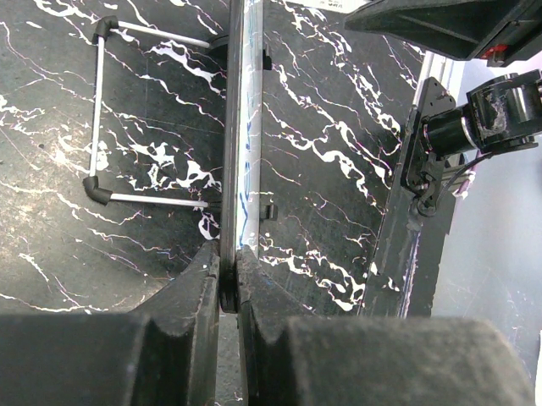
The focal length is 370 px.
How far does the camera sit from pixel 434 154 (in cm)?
53.7

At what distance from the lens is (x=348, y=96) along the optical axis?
470 mm

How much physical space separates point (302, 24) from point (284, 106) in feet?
0.392

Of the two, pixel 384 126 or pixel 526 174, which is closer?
pixel 384 126

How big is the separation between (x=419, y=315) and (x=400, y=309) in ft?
0.113

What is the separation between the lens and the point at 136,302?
0.280 metres

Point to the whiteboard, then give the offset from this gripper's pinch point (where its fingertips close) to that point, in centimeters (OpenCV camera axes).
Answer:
[245,127], offset (0.8, -4.8, -0.9)

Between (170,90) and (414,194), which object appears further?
(414,194)

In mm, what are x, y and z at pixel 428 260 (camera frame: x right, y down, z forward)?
(209, 77, 510)

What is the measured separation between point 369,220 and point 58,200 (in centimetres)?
34.1

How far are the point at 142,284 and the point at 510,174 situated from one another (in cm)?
67.2

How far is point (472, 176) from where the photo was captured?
2.002ft

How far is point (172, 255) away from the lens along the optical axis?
30.4cm

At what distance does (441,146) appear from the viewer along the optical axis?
524 millimetres

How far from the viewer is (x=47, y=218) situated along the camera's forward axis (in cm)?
25.2

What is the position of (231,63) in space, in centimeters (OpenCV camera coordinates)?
(-1.5, -5.3, 13.8)

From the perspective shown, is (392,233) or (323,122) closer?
(323,122)

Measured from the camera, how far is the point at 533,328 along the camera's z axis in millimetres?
648
